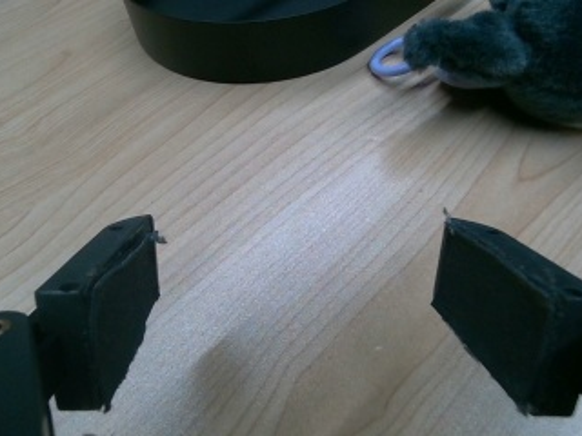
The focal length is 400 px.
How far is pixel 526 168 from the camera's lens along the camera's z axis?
154 mm

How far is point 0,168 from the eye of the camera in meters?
0.164

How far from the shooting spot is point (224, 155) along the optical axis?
164mm

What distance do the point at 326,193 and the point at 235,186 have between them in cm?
3.5

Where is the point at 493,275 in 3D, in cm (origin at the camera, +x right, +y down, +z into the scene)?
(3.8, 1.1, 7.8)

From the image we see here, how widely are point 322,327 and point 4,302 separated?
0.358 ft

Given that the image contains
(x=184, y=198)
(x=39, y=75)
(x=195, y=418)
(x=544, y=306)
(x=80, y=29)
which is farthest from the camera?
(x=80, y=29)

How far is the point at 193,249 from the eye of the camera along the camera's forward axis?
0.139 meters

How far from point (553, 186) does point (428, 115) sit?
0.053m

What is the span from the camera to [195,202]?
5.93 inches

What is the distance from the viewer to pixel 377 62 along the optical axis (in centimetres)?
18.7

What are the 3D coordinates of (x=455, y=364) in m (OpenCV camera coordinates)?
(0.046, 0.042, 0.116)

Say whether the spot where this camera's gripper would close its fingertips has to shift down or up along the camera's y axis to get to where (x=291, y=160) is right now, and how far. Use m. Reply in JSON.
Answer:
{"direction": "up", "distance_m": 0.031}

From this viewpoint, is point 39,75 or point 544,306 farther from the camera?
point 39,75

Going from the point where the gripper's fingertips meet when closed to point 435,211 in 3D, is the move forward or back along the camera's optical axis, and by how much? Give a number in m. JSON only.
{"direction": "forward", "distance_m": 0.031}

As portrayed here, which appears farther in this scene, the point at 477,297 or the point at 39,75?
the point at 39,75

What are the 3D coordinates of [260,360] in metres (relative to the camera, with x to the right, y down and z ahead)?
(-0.009, 0.043, 0.117)

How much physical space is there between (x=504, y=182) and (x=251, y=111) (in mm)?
106

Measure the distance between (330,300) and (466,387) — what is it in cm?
4.4

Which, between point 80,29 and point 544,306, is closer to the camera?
point 544,306

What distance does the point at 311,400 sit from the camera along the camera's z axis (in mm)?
111

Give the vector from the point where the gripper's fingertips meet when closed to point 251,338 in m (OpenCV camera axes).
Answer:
(-0.012, 0.030, 0.007)

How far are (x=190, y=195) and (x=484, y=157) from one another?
115 millimetres

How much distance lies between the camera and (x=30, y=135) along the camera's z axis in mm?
175

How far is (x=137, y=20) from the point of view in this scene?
190 millimetres

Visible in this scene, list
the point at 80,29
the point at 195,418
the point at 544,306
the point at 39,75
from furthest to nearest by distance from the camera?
the point at 80,29 → the point at 39,75 → the point at 195,418 → the point at 544,306

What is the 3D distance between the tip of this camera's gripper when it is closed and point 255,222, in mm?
34
